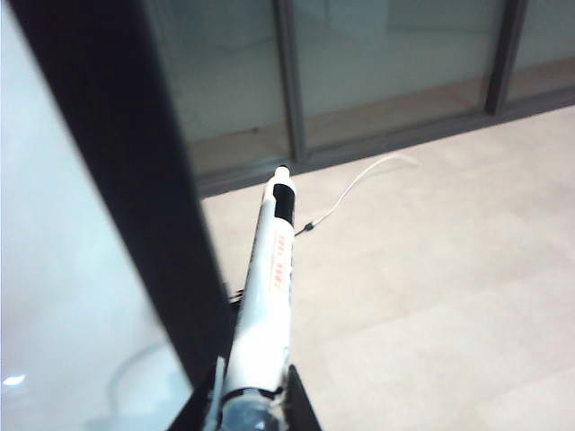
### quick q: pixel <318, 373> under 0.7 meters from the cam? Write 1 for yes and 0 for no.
0

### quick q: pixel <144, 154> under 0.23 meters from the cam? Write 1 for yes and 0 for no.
1

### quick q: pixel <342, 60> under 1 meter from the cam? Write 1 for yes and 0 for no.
0

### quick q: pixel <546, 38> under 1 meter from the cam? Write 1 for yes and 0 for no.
0

